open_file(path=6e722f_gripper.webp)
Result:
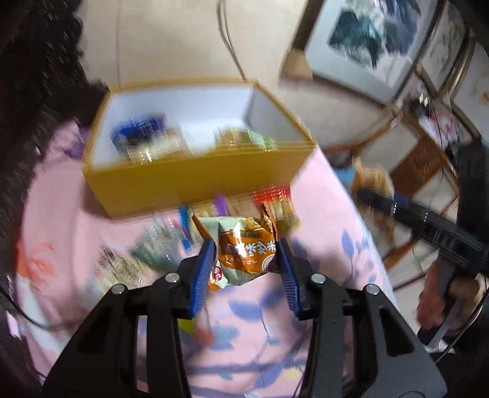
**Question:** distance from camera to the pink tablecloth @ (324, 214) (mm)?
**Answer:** 349 mm.

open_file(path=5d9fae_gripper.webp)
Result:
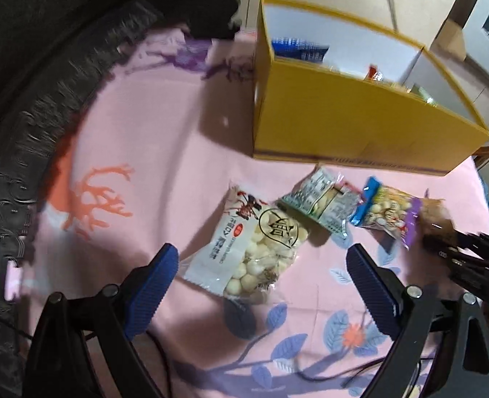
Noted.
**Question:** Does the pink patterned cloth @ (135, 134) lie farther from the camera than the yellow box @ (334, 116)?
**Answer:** Yes.

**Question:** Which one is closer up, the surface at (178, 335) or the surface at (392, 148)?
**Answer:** The surface at (178, 335).

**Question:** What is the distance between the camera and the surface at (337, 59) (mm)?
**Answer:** 318 mm.

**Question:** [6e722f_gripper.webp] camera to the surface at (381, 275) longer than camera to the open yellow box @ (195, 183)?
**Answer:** Yes.

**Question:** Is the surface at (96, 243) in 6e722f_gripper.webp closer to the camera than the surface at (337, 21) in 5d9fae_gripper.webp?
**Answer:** Yes.

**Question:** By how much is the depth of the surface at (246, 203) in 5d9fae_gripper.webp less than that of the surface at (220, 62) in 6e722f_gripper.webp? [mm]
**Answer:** 230 mm.

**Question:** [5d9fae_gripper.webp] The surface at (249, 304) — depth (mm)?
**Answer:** 175 mm.

